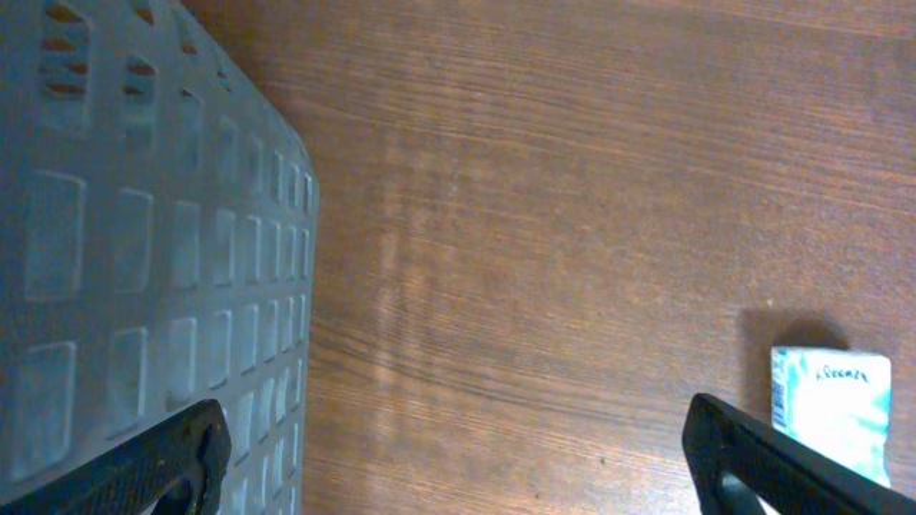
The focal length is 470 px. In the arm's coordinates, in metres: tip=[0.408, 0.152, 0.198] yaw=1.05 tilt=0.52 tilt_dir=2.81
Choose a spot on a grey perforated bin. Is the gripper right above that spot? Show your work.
Grey perforated bin: pixel (161, 186)
Spot straight below the gripper: (492, 327)
Offset right in the picture ≈ -0.087 m
Offset up in the picture ≈ 0.056 m
Picture right, in the arm's axes = (cos(yaw), sin(yaw)) = (cos(1.05), sin(1.05)) = (0.498, 0.867)
Picture up, in the arm's axes = (-sin(yaw), cos(yaw)) = (-0.867, 0.498)
Move = offset right × picture right + offset up × picture up = -0.087 × (0.498, 0.867) + 0.056 × (-0.867, 0.498) = (-0.092, -0.048) m
Goal = tip + move = (0.408, 0.152) + (-0.092, -0.048) = (0.316, 0.104) m
Length of the move = √((-0.092)² + (-0.048)²) = 0.104 m
Lined up (within 0.02 m)? 0.104 ≥ 0.02, so no
